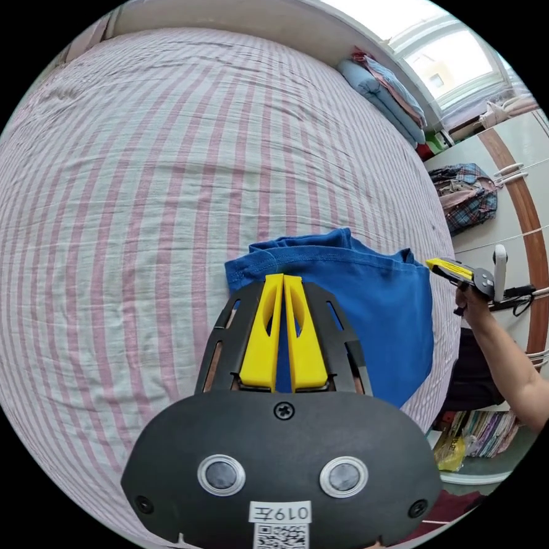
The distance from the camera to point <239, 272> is 19 centimetres.
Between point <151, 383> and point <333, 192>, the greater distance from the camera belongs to point <333, 192>.
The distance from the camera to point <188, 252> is 18 centimetres.
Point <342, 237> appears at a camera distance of 25 centimetres.
